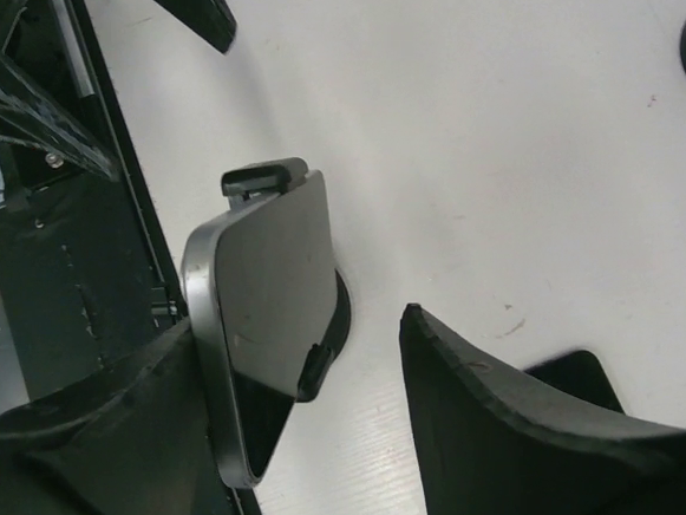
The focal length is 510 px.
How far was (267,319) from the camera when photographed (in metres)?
0.144

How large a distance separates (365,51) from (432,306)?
221 mm

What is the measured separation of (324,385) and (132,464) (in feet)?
1.063

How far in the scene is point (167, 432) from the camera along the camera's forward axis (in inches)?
3.72

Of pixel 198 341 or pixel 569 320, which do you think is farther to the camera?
pixel 569 320

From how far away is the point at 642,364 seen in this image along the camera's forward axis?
1.316 ft

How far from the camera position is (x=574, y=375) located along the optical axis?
15.46 inches

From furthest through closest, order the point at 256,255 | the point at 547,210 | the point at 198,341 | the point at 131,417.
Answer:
the point at 547,210, the point at 256,255, the point at 198,341, the point at 131,417

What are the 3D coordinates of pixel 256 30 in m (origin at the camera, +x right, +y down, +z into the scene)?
(-0.078, -0.199, 0.437)

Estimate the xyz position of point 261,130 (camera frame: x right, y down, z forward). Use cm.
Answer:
(-7.2, -10.8, 42.4)

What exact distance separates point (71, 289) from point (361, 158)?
0.857 feet

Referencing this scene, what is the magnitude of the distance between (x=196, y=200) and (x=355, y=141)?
0.141 meters

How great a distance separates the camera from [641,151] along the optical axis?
422 mm

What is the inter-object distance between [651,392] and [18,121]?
43.9 cm

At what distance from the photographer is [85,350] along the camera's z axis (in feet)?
1.294

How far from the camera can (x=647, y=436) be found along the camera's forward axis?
0.044 m

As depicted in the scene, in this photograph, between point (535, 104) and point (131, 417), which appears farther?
point (535, 104)

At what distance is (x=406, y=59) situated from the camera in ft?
1.418

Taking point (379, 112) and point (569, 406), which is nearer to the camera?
point (569, 406)

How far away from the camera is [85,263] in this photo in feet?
1.333

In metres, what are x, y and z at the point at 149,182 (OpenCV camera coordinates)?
(-0.167, -0.064, 0.418)

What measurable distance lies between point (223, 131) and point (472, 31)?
0.228 meters

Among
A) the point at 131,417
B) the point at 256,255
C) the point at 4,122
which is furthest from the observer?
the point at 4,122
